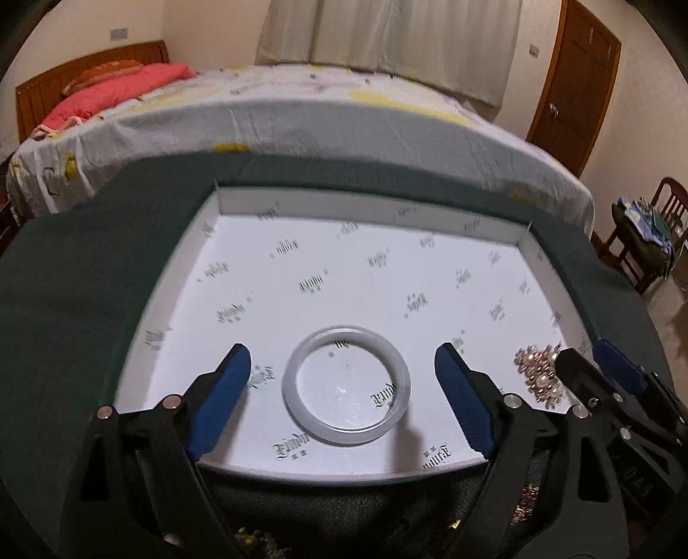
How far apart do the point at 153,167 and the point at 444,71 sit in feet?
5.70

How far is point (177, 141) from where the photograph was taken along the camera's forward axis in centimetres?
39.1

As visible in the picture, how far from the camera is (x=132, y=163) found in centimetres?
35.6

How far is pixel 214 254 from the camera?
193 millimetres

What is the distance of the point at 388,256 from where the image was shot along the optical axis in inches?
8.51

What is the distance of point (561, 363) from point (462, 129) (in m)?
0.42

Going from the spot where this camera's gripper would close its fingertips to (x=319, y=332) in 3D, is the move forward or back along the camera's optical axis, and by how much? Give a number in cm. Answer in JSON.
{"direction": "forward", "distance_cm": 2.9}

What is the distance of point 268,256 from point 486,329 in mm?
175

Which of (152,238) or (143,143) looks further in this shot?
(143,143)

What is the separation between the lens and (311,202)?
226 millimetres

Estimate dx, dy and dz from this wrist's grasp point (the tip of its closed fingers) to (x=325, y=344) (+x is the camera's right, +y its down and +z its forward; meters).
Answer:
(-0.011, 0.005, 0.025)

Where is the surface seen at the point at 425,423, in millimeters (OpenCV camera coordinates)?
(46, 82, 128)

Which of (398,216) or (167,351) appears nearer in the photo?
(167,351)

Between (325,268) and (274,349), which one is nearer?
(274,349)

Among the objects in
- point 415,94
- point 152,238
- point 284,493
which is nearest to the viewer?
point 284,493

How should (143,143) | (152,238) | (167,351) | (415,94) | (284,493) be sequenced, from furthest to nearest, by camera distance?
(415,94) > (143,143) > (152,238) > (167,351) > (284,493)

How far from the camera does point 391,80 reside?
1.13 metres

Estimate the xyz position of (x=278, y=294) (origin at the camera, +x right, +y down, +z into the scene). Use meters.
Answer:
(-0.044, 0.011, 0.177)

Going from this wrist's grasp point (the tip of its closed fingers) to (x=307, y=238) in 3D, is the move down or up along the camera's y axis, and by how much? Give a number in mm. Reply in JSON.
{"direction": "up", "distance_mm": 68}

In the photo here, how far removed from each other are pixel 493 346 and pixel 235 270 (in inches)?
7.84

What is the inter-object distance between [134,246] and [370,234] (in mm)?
222

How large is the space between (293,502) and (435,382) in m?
0.11

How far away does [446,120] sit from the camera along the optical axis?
37.8 centimetres

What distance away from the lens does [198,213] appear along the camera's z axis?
0.19m

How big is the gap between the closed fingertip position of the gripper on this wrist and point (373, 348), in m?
0.03

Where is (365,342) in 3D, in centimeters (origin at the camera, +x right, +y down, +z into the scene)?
(1.3, 3.9, 15.8)

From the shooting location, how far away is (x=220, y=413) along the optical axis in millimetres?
79
